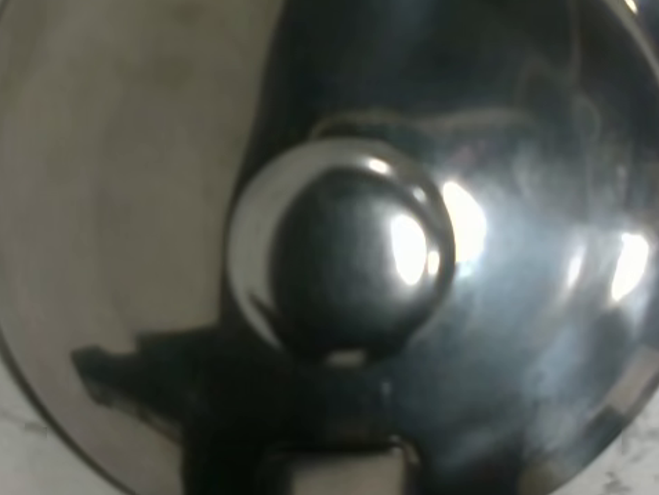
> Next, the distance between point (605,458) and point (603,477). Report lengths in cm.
0.5 cm
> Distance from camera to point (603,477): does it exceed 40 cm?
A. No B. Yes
A. No
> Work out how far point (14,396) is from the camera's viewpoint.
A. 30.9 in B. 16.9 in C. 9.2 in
C. 9.2 in
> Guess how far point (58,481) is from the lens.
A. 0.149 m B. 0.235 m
B. 0.235 m
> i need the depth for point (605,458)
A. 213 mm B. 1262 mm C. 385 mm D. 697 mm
A. 213 mm
